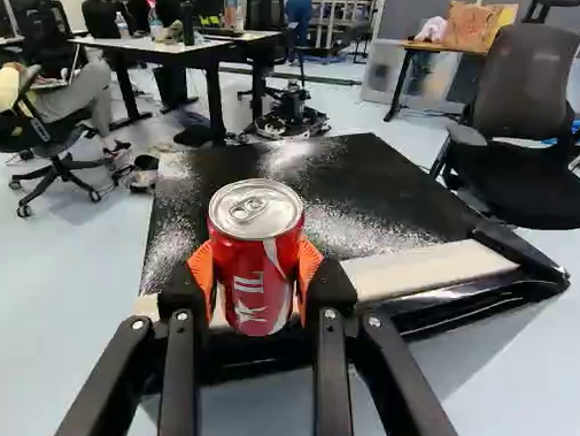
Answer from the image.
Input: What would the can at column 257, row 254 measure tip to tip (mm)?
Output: About 114 mm.
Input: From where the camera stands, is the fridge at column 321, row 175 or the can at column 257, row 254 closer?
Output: The can is closer to the camera.
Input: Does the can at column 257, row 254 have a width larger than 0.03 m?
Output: Yes.
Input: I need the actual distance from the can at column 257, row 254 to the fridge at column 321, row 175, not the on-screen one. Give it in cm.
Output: Around 35.5 cm.
